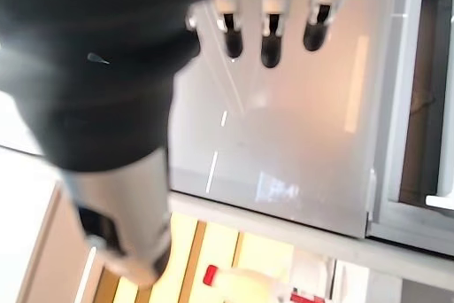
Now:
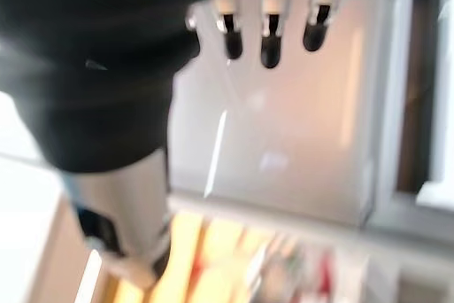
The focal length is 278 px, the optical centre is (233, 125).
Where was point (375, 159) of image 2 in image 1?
[380, 166]
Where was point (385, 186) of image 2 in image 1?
[389, 195]
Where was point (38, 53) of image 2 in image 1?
on the gripper
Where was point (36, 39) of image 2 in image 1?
on the gripper
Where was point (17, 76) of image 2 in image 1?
on the gripper
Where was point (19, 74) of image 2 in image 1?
on the gripper
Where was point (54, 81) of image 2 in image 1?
on the gripper
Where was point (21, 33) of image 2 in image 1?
on the gripper
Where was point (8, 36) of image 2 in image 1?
on the gripper
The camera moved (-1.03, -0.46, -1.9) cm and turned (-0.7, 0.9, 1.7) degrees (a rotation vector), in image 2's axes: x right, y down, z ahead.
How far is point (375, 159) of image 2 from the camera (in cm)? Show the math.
In image 1: (380, 166)
Lens distortion: small
Corrected for the turn = (380, 166) rotated by (0.7, -0.9, -1.7) degrees = (375, 158)
Parallax in y = 158 - 159 = -1 px, too small to triangulate
Depth by eye ≈ 51.5 cm
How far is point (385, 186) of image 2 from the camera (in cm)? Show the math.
In image 1: (389, 195)
Lens distortion: small
Corrected for the turn = (389, 195) rotated by (0.7, -0.9, -1.7) degrees = (385, 186)
Parallax in x = 385 - 385 = 0 px, too small to triangulate
Depth by eye ≈ 50.5 cm
